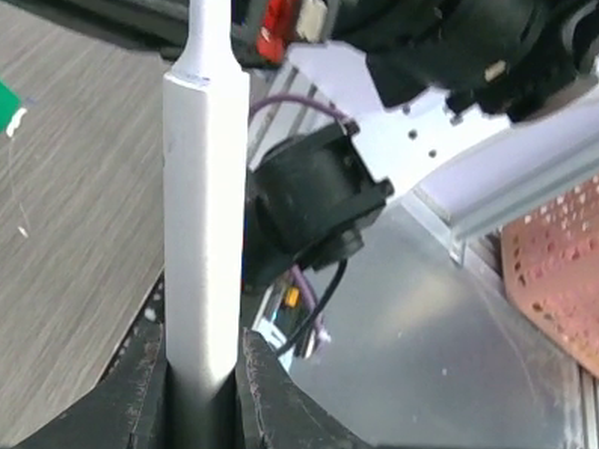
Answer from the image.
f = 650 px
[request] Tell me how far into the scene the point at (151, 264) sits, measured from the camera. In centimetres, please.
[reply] 47.6
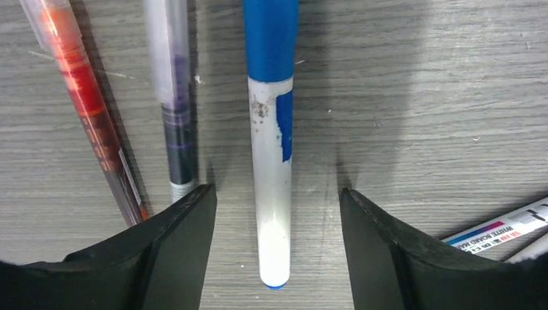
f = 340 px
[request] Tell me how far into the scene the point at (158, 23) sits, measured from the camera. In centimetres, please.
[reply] 10.8
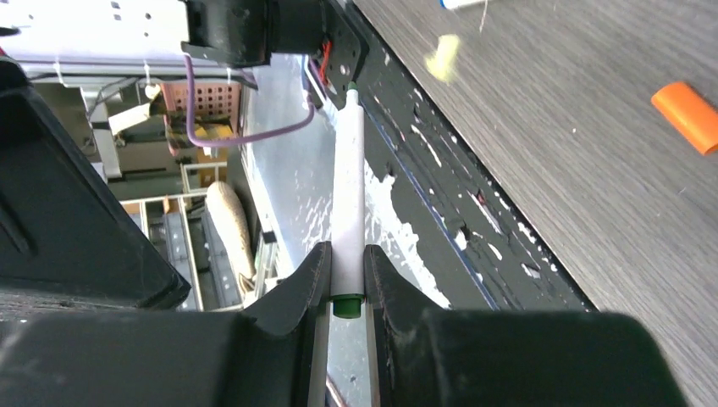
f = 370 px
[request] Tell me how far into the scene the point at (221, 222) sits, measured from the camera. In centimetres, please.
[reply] 115.4
